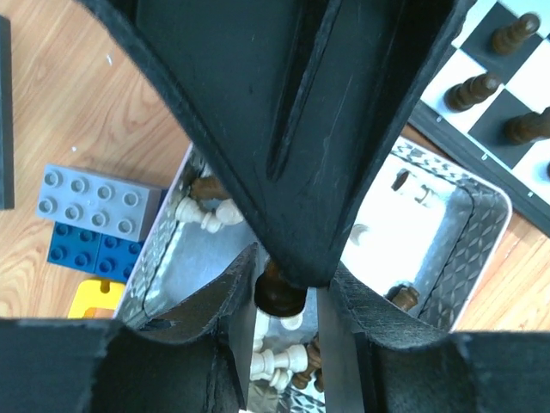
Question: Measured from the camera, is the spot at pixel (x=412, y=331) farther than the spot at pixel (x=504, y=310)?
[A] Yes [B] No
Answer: [B]

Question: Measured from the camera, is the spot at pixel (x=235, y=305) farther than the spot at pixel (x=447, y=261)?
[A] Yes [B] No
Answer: [B]

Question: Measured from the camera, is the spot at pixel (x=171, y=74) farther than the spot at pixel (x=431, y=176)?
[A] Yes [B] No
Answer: [B]

